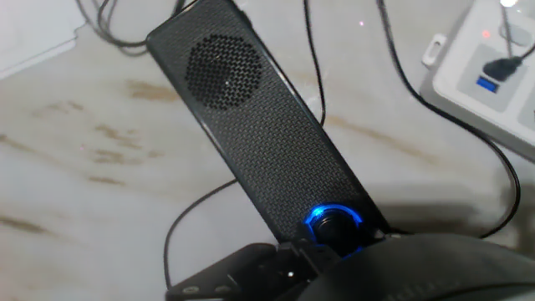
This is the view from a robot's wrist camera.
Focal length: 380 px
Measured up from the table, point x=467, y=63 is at 1.2 in.
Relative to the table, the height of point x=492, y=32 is 1.2 in.
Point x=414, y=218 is 0.0 in above the table.
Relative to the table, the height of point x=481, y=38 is 1.2 in.
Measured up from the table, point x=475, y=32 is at 1.2 in.
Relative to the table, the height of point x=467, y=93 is 1.2 in.
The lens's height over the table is 10.9 in.
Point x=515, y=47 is 1.2 in above the table.
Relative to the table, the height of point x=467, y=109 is 1.1 in.
